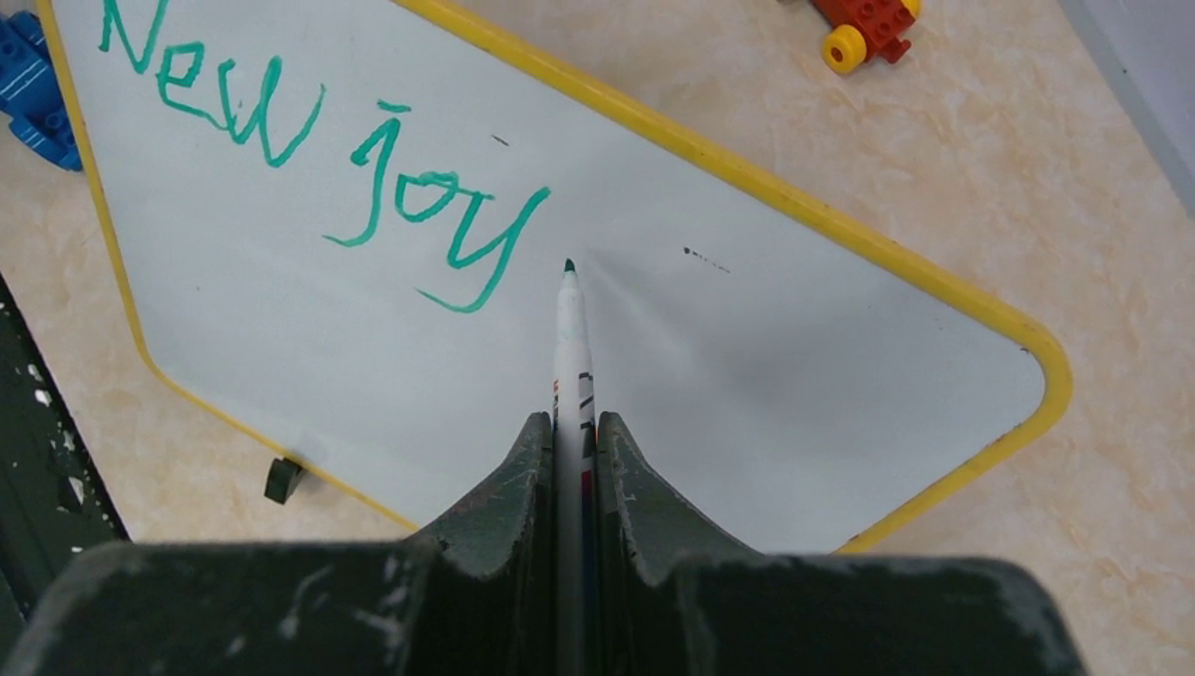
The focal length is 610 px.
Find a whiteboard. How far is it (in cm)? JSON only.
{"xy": [341, 249], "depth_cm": 23.1}
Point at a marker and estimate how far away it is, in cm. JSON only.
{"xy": [574, 435], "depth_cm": 11.9}
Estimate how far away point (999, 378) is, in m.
0.17
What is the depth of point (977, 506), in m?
0.39
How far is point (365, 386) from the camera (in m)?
0.28
